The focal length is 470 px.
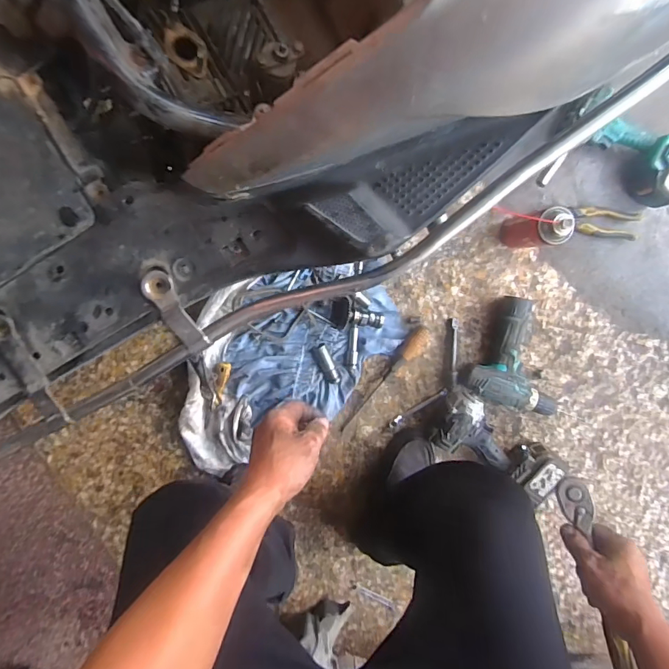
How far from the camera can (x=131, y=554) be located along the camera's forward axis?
1.653 ft

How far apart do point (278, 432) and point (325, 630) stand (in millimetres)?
594

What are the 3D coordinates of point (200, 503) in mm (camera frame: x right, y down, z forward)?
(-158, 199, 553)

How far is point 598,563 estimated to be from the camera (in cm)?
51.0

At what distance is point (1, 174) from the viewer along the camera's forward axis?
49.1 cm

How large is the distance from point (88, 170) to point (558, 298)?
2.617 ft

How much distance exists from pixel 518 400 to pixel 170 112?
2.401 feet

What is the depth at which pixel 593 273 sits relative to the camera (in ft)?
2.90

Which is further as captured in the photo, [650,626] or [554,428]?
[554,428]

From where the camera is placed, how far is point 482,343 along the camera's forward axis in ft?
2.97

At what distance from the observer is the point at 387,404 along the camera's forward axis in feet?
2.92

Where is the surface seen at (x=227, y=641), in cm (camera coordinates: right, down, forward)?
(-8.9, 25.7, 39.2)

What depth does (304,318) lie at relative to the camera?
0.85 metres

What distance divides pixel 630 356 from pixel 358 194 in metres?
0.75

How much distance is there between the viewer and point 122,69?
36.6 cm

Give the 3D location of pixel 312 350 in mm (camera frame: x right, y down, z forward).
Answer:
(-40, 29, 852)

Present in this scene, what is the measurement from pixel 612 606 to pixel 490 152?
0.47 metres

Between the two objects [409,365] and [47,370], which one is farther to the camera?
[409,365]

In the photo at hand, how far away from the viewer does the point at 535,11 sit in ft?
0.83

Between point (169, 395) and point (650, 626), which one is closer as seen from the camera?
point (650, 626)

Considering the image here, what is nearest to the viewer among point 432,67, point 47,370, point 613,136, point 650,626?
point 432,67

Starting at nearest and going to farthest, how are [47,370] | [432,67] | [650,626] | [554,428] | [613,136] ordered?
[432,67], [650,626], [47,370], [613,136], [554,428]

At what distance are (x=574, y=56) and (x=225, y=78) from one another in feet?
1.06
